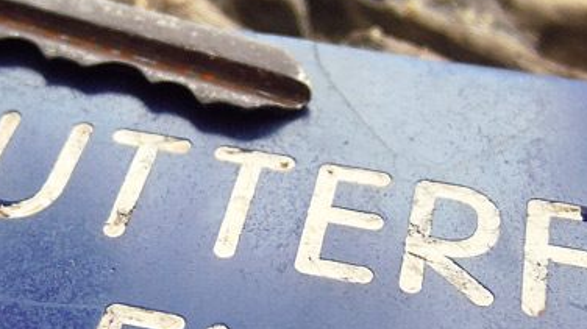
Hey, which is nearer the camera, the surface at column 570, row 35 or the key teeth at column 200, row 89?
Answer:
The key teeth at column 200, row 89
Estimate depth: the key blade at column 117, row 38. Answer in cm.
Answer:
Roughly 11.1 cm
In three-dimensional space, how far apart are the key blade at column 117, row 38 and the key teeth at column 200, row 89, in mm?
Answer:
Roughly 9 mm
